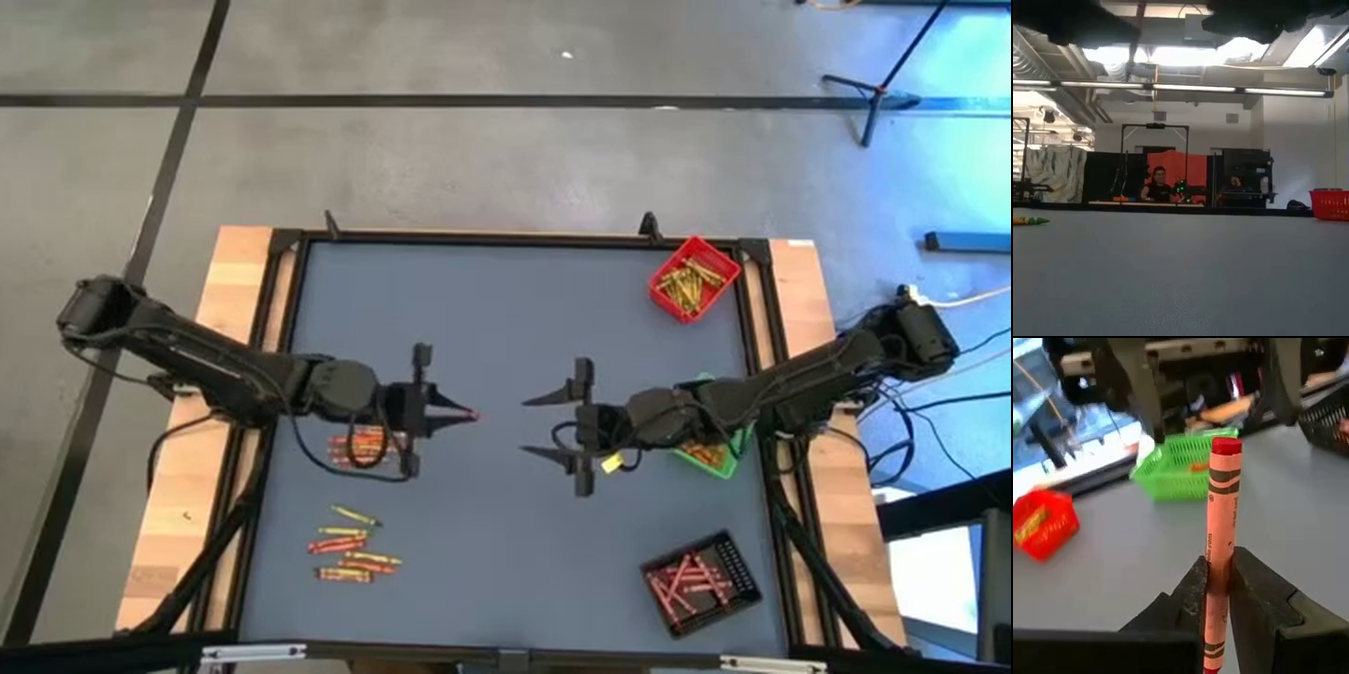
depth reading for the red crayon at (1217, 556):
9.4 centimetres
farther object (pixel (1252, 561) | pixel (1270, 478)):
pixel (1270, 478)
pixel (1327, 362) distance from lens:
22.1 centimetres
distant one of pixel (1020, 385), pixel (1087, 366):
pixel (1020, 385)
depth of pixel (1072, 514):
55.3 centimetres
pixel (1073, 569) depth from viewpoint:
48.4 centimetres
